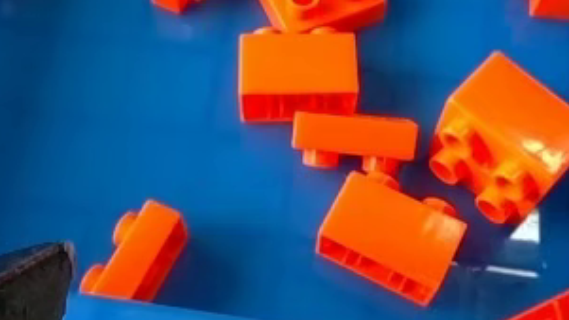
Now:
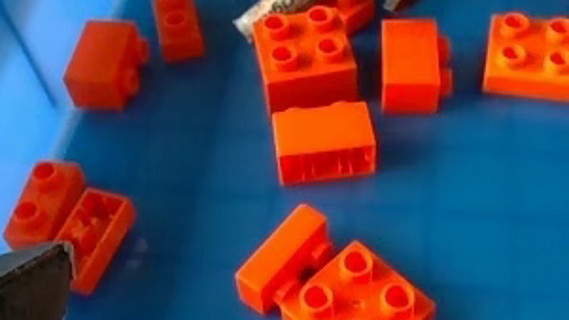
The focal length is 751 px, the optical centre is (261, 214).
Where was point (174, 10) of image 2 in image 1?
out of view
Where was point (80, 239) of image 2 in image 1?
out of view
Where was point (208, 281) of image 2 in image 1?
out of view
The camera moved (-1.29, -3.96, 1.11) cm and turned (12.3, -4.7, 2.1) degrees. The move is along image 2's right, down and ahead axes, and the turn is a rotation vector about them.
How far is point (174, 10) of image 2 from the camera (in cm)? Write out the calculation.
Match in image 1: out of view, so can't triangulate
Estimated depth ≈ 27.3 cm
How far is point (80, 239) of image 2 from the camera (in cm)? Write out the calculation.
Match in image 1: out of view, so can't triangulate
Estimated depth ≈ 21.7 cm
